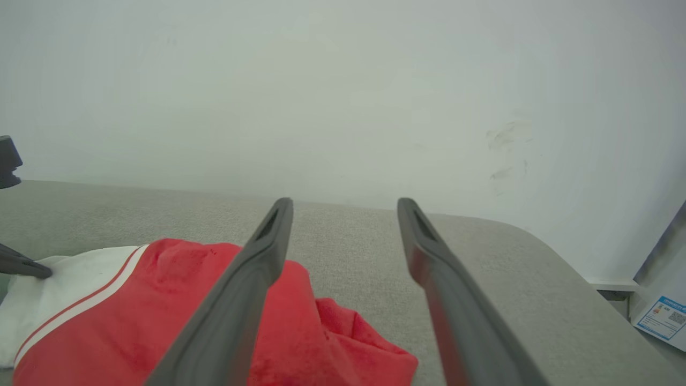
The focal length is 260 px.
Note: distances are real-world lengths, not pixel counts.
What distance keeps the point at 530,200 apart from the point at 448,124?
0.303 metres

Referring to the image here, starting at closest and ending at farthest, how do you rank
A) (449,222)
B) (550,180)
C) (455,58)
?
1. (449,222)
2. (455,58)
3. (550,180)

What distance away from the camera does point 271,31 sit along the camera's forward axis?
0.513 metres

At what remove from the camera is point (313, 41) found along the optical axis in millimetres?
518

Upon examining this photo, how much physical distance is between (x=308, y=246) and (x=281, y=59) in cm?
40.6

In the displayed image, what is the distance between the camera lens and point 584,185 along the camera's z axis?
628 millimetres

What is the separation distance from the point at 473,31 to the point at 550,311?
1.631ft

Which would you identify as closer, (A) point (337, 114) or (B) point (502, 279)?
(B) point (502, 279)

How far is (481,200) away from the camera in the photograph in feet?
2.135

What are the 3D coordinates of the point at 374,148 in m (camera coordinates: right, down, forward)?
(0.074, -0.098, 0.605)

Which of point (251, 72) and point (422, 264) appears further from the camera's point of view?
point (251, 72)

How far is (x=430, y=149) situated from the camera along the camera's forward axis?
1.974 feet

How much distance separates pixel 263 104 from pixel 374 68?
0.252 m

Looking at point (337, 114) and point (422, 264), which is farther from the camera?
point (337, 114)

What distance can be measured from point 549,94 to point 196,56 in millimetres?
753

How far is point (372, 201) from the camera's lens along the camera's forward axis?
25.92 inches

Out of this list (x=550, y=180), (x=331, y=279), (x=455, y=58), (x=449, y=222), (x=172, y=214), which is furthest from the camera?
(x=550, y=180)

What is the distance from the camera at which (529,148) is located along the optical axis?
1.947 feet

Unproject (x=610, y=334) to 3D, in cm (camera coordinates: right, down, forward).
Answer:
(28.4, 15.4, 25.9)

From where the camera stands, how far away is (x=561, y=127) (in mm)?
571

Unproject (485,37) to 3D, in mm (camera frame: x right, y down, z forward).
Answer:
(281, -301, 503)

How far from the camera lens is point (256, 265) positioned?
0.079m

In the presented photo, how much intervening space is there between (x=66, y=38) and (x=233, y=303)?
82.0cm
